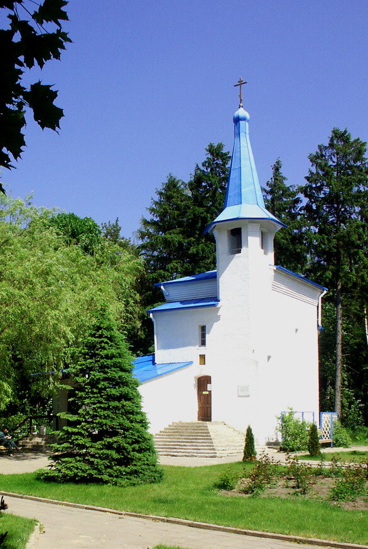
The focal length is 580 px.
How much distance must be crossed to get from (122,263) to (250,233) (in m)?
12.0

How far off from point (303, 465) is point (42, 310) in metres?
9.77

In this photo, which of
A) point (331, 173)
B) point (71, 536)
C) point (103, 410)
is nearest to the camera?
point (71, 536)

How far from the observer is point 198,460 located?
2075 centimetres

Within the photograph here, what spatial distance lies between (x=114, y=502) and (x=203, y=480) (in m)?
3.65

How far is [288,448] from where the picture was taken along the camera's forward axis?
74.5ft

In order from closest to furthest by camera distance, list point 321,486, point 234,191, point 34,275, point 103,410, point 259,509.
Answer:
point 259,509
point 321,486
point 103,410
point 34,275
point 234,191

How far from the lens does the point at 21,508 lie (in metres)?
11.3

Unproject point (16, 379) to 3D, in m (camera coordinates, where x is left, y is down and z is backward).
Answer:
(6.16, 3.84, -21.18)

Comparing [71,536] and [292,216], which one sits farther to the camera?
[292,216]

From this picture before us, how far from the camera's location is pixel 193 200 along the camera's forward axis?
4149cm

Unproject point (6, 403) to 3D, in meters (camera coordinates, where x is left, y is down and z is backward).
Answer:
(5.91, 4.29, -19.25)

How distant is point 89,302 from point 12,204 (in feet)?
18.6

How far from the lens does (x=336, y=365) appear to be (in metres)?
35.8

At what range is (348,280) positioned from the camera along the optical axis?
118 feet

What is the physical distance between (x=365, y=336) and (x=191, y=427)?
72.1 feet

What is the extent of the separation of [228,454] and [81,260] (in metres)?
11.6

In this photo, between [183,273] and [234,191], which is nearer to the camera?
[234,191]

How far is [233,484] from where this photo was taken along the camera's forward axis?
13.0 meters

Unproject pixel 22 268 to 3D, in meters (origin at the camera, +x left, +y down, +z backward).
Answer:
(5.33, -0.19, -19.03)

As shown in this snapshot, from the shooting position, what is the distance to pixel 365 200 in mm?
37143

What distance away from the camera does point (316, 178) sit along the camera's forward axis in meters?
37.9

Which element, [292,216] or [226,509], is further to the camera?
[292,216]
